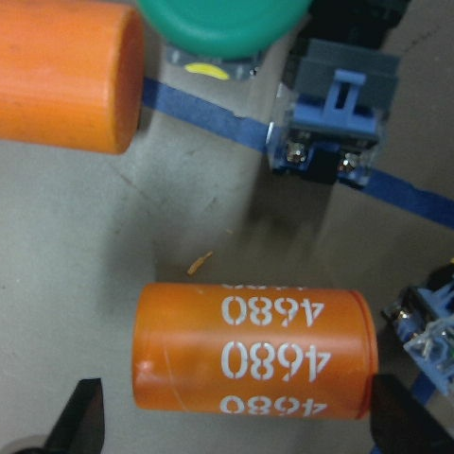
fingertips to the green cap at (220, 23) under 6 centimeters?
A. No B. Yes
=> A.
